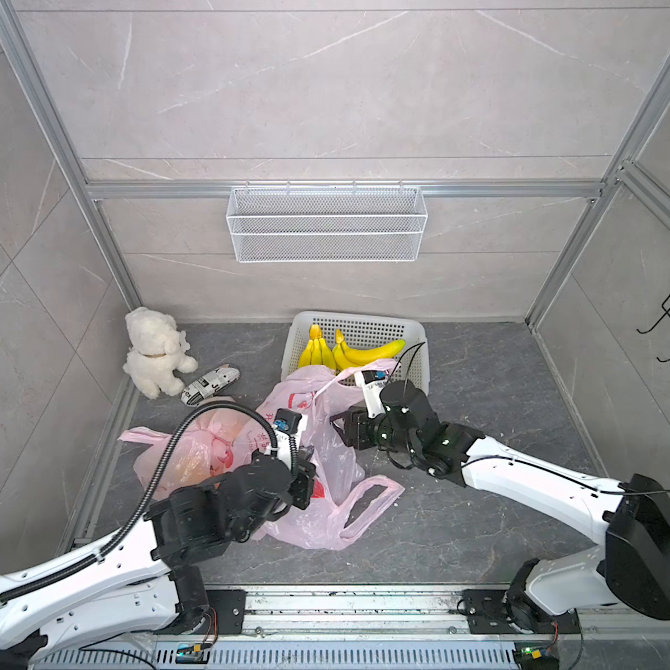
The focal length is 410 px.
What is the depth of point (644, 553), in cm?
41.3
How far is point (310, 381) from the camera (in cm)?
77.0
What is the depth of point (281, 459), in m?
0.518
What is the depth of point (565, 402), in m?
1.108
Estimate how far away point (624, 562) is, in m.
0.426
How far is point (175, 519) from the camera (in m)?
0.480
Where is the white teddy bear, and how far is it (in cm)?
(157, 361), 99.4 cm
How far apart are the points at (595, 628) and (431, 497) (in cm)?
34.8
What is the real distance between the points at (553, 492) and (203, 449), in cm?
59.1
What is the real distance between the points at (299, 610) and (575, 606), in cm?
46.1
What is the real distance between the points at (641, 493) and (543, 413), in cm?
62.6
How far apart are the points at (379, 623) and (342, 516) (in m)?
0.221
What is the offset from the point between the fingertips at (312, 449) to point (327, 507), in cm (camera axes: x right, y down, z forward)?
2.6, 11.0, 3.1
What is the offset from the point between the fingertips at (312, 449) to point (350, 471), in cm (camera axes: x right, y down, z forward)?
7.2, 6.2, 8.9
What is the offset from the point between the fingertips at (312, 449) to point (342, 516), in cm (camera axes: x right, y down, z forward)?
5.3, 12.1, 2.0
